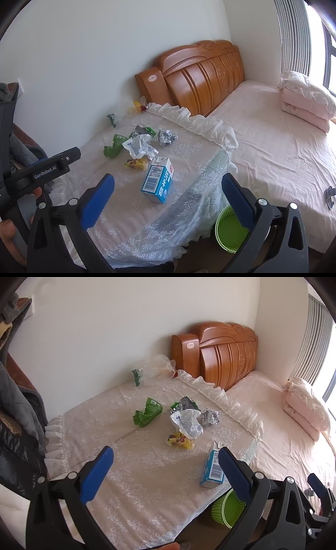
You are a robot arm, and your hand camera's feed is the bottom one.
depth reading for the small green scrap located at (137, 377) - 21.9 in
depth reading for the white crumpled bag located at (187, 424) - 14.0 in
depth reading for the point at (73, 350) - 14.6 in
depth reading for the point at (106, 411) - 18.5 in
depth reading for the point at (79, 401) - 19.8 in
